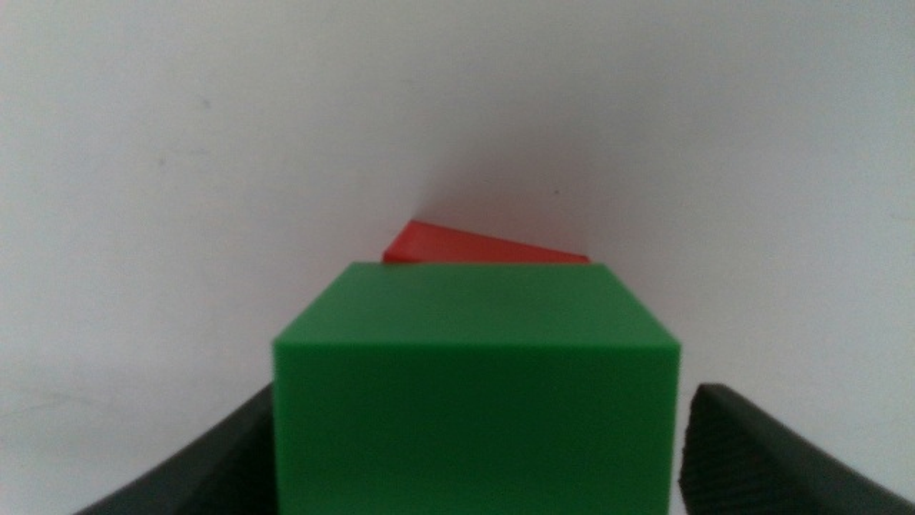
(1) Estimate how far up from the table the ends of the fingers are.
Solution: 57 mm
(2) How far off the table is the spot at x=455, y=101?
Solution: 0 mm
